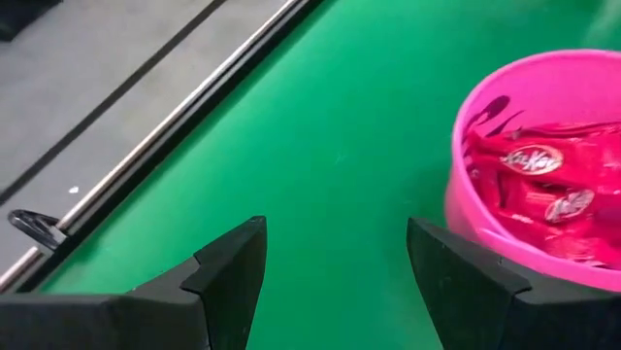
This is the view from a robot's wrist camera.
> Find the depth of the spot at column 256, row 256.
0.091 m
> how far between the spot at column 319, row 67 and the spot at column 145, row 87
1.569 m
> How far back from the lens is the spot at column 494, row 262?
0.072 m
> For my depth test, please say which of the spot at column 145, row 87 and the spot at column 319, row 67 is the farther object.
the spot at column 145, row 87
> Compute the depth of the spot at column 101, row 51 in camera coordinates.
1.814 m
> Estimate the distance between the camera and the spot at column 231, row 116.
0.371 m
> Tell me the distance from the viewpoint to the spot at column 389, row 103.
0.342 m
